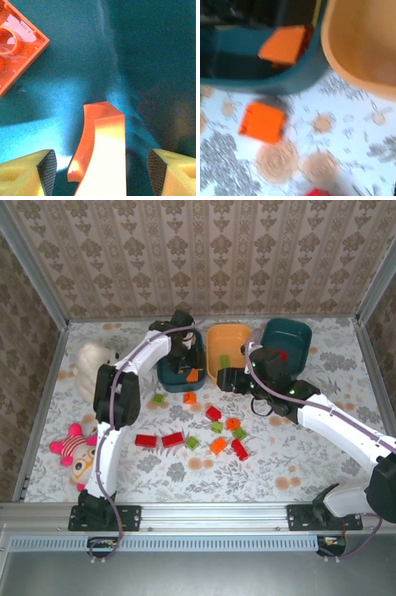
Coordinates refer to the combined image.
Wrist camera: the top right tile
**is the spot at x=305, y=46 closer than 60 cm to the camera**
yep

**Roughly how far is the spot at x=264, y=51 from the orange bin located at x=375, y=60 in the actual scene? Report lengths in cm.**
~10.1 cm

**What's the distance from my viewpoint to the spot at x=388, y=10? Report lengths in cm.**
~32.1 cm

**Let me know how far beyond the spot at x=264, y=51 the spot at x=211, y=36 sits along the viewing direction. Report lengths in cm.**
~6.8 cm

**Checking: how far is the orange bin located at x=375, y=60 from my camera right now? Report lengths in cm.**
~31.2 cm

**Judging from the image, how far is the spot at x=277, y=192 from the spot at x=305, y=46? Report lengths in cm.**
~13.1 cm

**Tell me if the spot at x=277, y=192 is beyond 20 cm from the camera.**
yep

